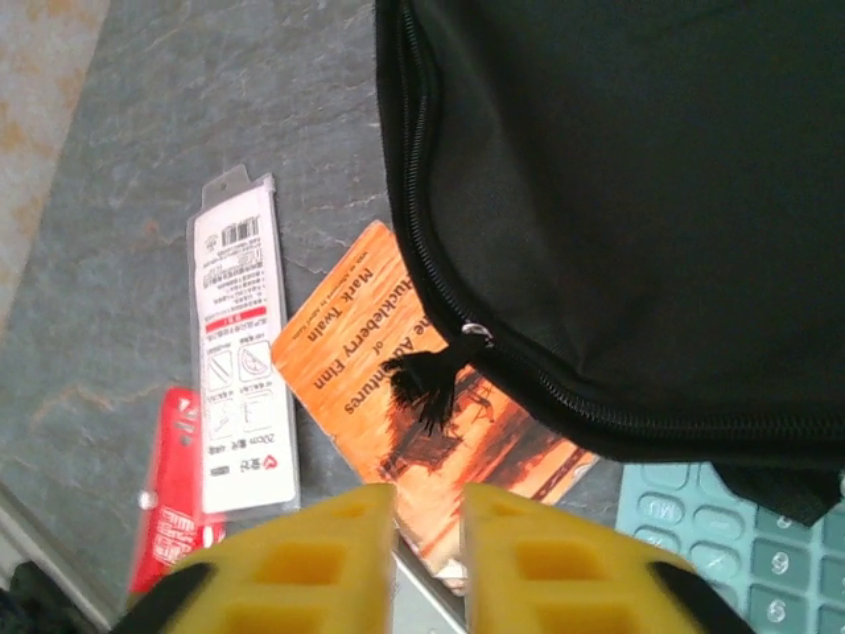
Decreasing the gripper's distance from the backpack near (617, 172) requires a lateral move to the right.
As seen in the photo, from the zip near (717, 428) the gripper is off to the left.
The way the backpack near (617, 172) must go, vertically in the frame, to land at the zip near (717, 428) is down.
